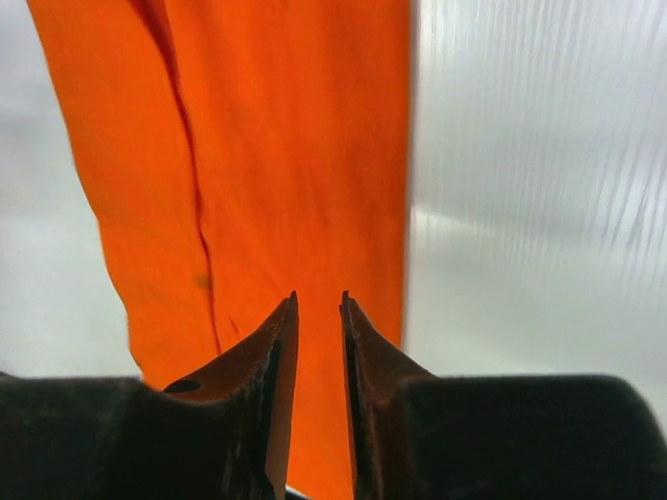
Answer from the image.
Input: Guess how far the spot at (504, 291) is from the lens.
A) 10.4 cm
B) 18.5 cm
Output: B) 18.5 cm
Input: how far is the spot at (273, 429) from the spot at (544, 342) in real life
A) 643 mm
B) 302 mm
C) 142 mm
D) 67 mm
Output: C) 142 mm
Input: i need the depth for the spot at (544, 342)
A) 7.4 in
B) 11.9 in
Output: A) 7.4 in
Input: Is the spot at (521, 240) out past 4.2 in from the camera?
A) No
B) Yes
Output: B) Yes
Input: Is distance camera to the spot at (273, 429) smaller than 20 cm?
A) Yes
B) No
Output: A) Yes
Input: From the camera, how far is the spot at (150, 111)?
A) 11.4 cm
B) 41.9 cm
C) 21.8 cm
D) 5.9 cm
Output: C) 21.8 cm
